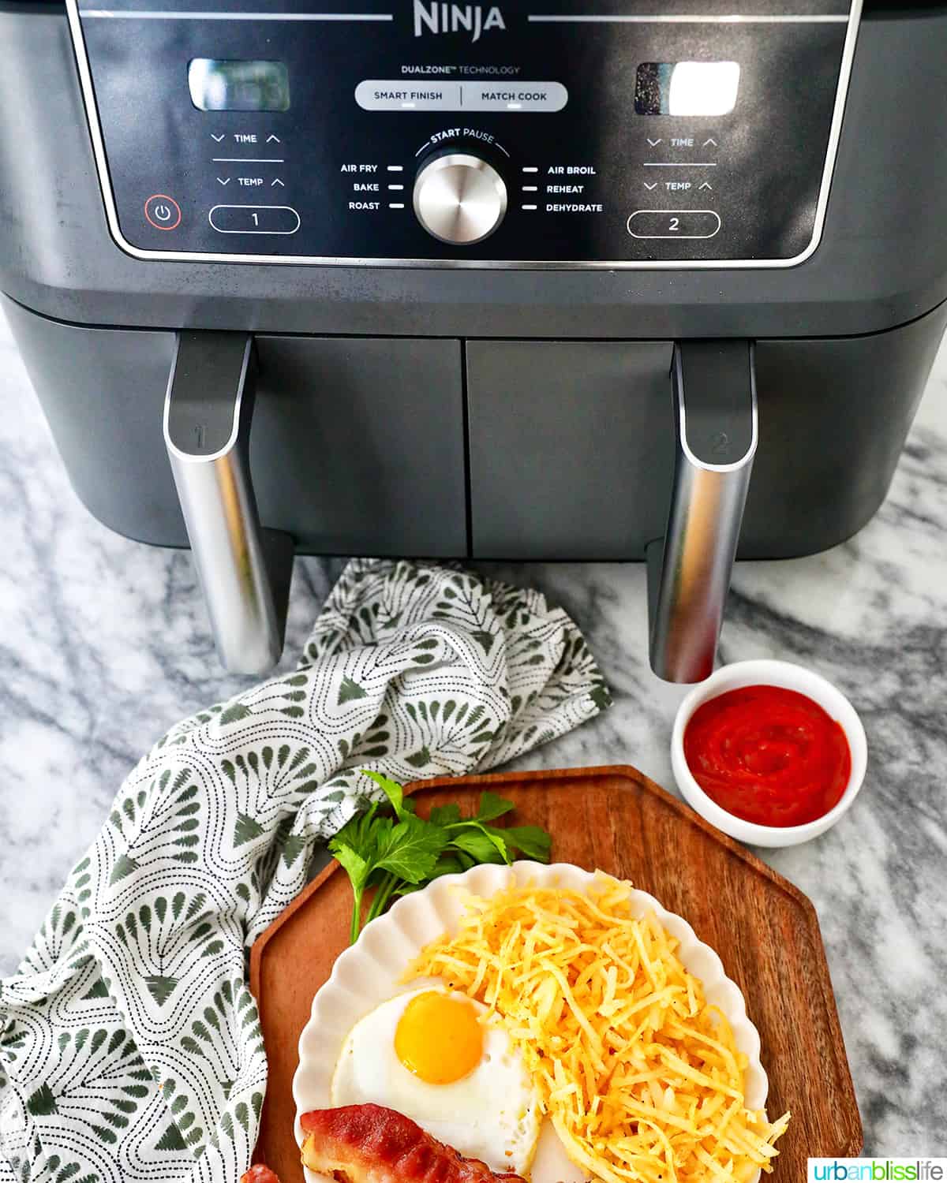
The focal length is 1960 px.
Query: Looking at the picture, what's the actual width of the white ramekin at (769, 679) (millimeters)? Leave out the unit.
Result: 78
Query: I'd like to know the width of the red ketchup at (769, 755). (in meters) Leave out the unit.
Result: 0.072
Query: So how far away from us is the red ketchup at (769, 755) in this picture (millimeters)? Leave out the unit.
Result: 826
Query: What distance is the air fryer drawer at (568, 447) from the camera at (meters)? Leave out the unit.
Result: 0.796
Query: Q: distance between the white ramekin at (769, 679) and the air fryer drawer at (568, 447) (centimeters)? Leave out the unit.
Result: 14.0
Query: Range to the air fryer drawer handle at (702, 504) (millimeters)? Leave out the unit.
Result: 733
